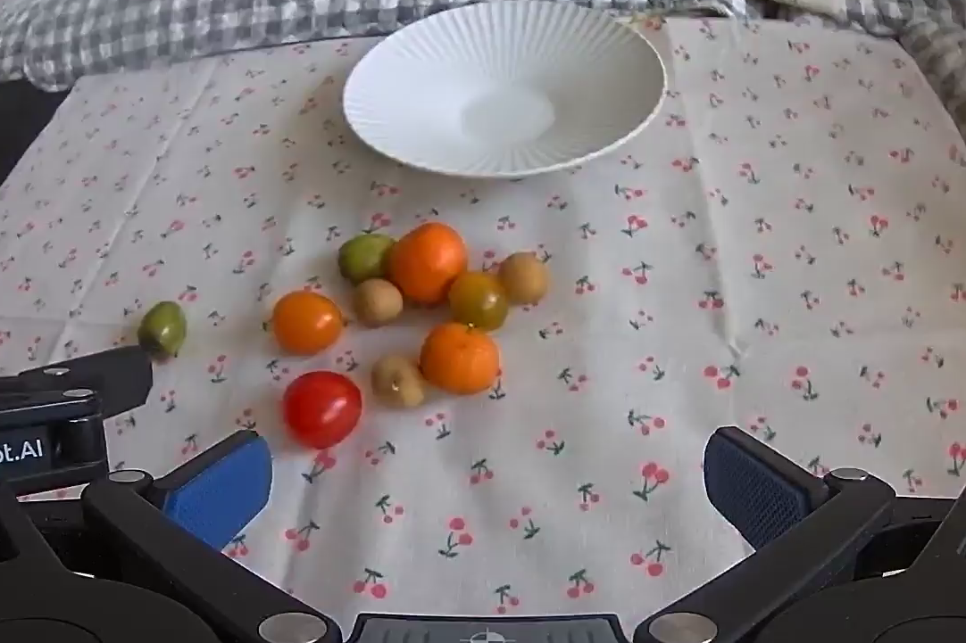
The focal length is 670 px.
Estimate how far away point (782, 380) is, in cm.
30.5
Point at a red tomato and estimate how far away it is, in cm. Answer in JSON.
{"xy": [321, 400], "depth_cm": 29.9}
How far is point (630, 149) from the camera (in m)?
0.432
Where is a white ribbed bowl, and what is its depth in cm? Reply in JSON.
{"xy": [505, 86], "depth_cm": 48.3}
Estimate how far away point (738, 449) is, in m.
0.113
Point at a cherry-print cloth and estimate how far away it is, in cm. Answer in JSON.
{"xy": [793, 259], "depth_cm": 35.5}
